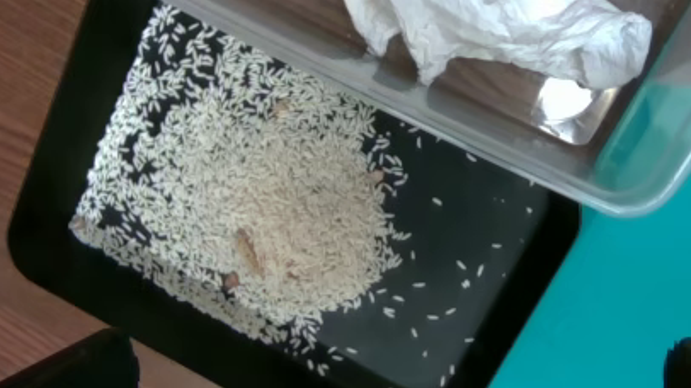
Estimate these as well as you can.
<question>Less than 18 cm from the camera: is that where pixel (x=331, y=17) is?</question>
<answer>no</answer>
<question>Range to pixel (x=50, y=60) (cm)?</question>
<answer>~34.8 cm</answer>
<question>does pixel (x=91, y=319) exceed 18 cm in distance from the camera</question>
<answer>yes</answer>
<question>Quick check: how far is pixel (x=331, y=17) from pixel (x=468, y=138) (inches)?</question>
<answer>~5.2 in</answer>
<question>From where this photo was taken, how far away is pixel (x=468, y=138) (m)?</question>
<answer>~0.210 m</answer>
